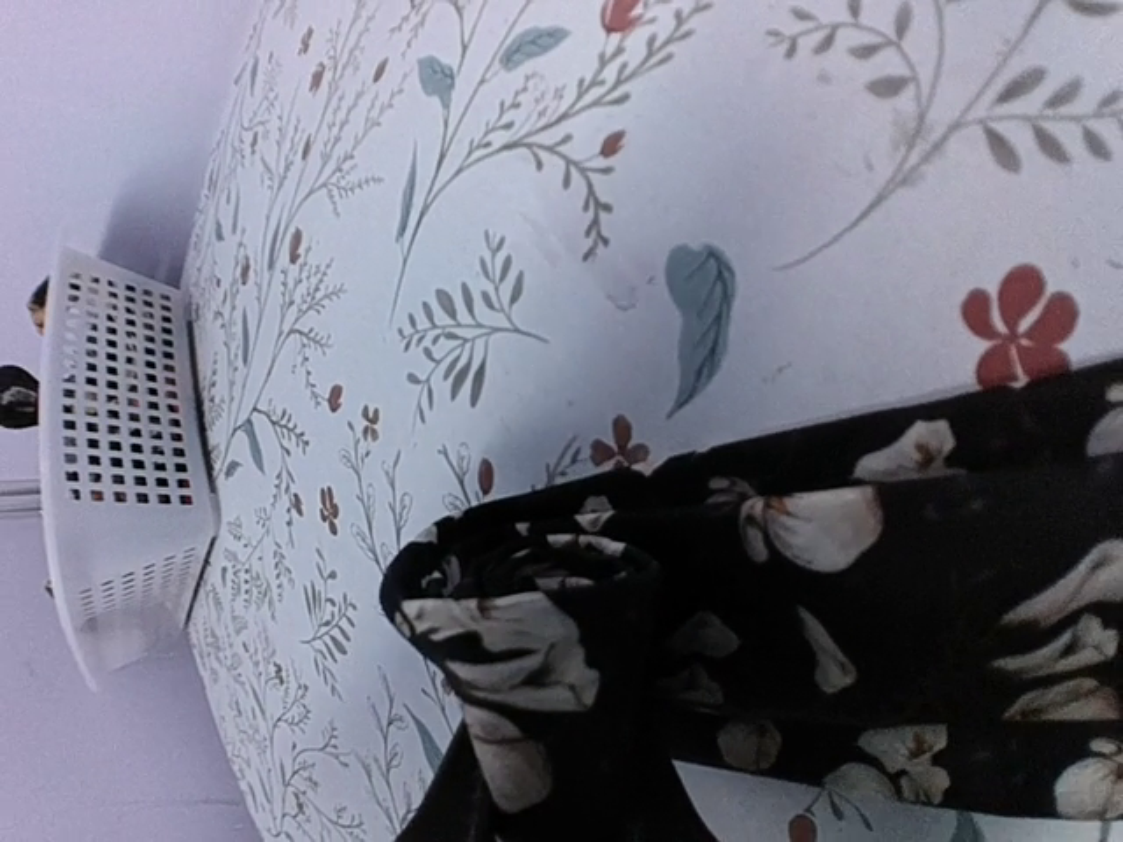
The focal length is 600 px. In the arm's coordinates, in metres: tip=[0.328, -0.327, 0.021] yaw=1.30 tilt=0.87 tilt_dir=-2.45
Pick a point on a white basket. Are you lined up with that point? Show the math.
White basket: pixel (130, 509)
Spot straight below the gripper: (621, 683)
Offset right in the picture ≈ -0.283 m
Offset up in the picture ≈ 0.000 m
Picture right, in the arm's axes = (cos(yaw), sin(yaw)) = (cos(1.30), sin(1.30)) = (0.267, 0.964)
Picture up, in the arm's axes = (-sin(yaw), cos(yaw)) = (-0.964, 0.267)
Move = offset right × picture right + offset up × picture up = -0.283 × (0.267, 0.964) + 0.000 × (-0.964, 0.267) = (-0.076, -0.273) m
New position = tip + move = (0.328, -0.327) + (-0.076, -0.273) = (0.252, -0.600) m
Length of the move = √((-0.076)² + (-0.273)²) = 0.283 m
Lined up (within 0.02 m)? 0.283 ≥ 0.02, so no
